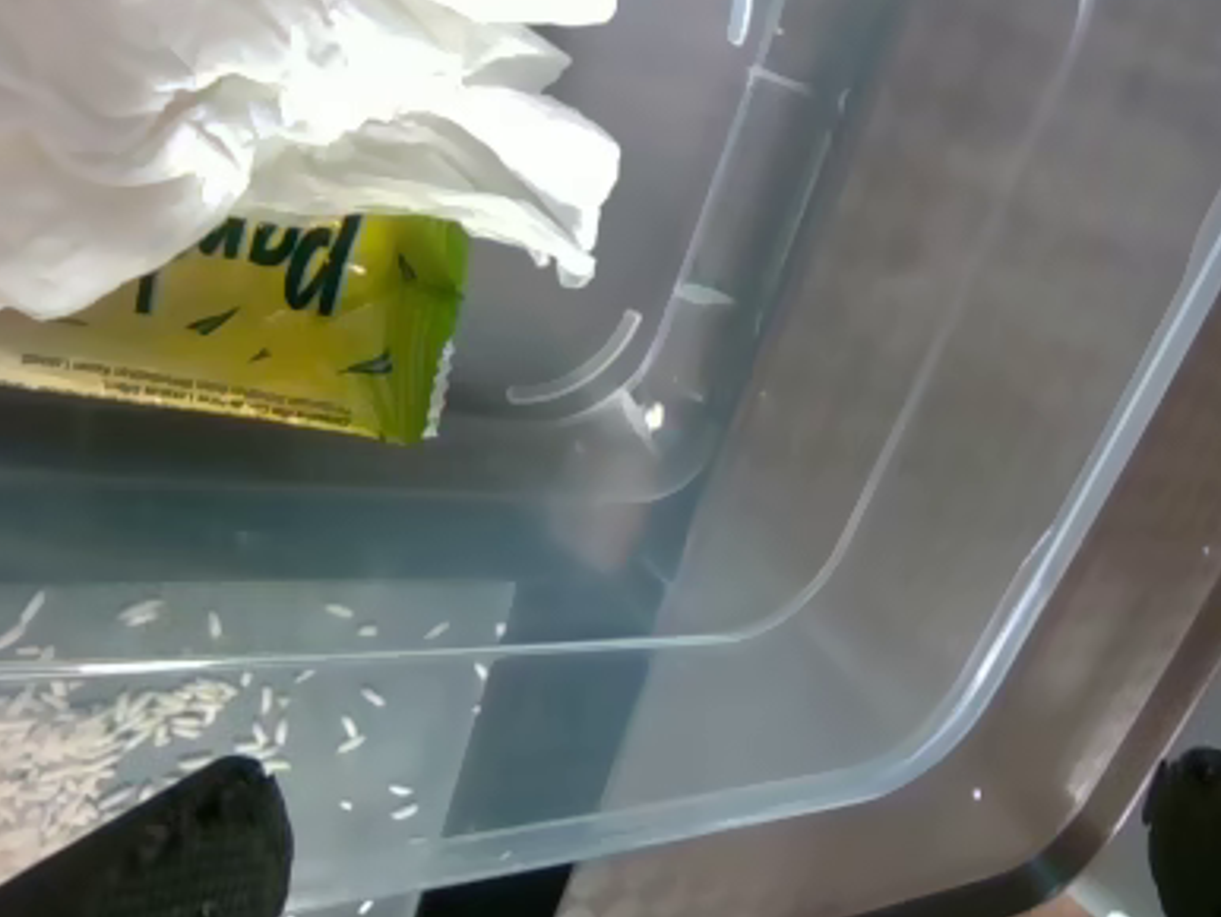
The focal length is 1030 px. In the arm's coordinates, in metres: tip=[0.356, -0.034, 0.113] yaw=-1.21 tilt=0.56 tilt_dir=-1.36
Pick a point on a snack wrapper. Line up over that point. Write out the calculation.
Snack wrapper: pixel (292, 327)
Spot straight below the gripper: (408, 406)
Error right in the picture ≈ -0.014 m
Error up in the picture ≈ 0.015 m
Picture right, in the arm's axes = (cos(yaw), sin(yaw)) = (cos(-1.21), sin(-1.21)) = (0.353, -0.936)
Picture up, in the arm's axes = (-sin(yaw), cos(yaw)) = (0.936, 0.353)
Move = error right · picture right + error up · picture up = -0.014 · (0.353, -0.936) + 0.015 · (0.936, 0.353) = (0.009, 0.018) m
Goal = tip + move = (0.356, -0.034) + (0.009, 0.018) = (0.365, -0.016) m
Distance to move = √(0.009² + 0.018²) = 0.02012 m
Lined up already (within 0.02 m)? 0.02012 ≥ 0.02, so no
